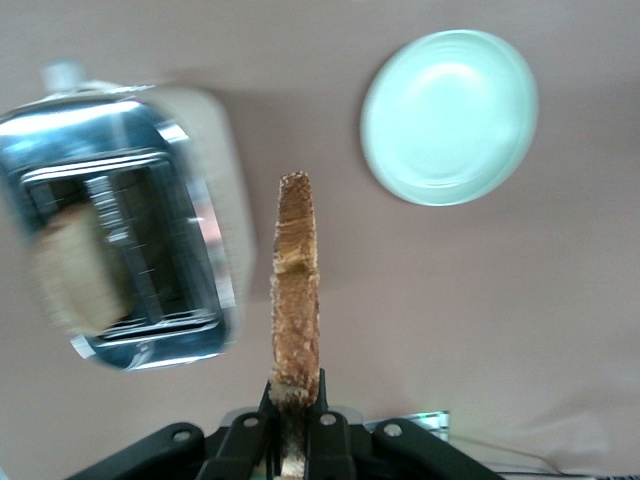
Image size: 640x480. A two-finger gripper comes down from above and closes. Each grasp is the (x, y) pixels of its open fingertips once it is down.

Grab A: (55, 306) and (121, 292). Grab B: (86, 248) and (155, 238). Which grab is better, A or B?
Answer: A

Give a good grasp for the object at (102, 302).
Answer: [[20, 258], [103, 240]]

